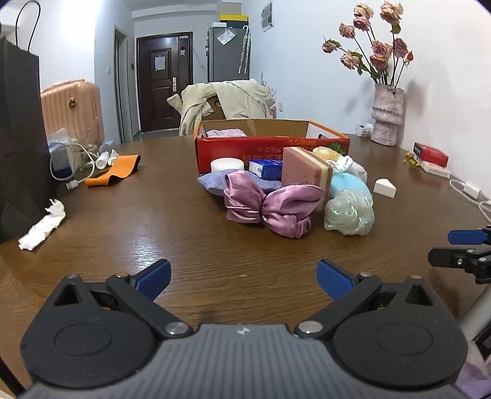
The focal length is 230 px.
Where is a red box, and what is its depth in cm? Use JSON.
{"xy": [428, 154], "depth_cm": 51.2}
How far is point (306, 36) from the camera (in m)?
1.25
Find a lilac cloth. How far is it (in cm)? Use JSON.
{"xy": [285, 209], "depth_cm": 25.2}
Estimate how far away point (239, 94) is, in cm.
117.2
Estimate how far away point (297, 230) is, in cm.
25.8
